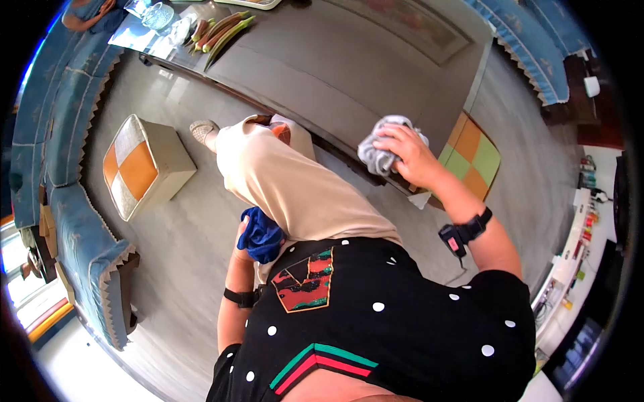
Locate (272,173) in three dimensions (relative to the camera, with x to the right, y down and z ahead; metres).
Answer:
(-0.066, -0.045, 0.315)

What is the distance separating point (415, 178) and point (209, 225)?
3.107ft

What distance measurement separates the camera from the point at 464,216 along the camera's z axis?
296mm

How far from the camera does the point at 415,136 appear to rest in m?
0.345

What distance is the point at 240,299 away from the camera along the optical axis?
0.384 m

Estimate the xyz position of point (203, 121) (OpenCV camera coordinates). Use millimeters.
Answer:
(-415, -303, 645)

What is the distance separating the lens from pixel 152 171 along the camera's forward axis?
0.573 meters

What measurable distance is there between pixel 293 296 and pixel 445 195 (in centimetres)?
29.6

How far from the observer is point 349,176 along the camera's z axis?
0.884 metres

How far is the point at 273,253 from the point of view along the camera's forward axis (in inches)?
15.90

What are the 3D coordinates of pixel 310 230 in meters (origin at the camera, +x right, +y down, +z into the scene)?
(-0.009, 0.052, 0.389)

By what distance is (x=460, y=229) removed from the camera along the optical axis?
1.010ft

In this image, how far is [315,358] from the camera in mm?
155

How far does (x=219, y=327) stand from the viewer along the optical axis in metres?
0.340
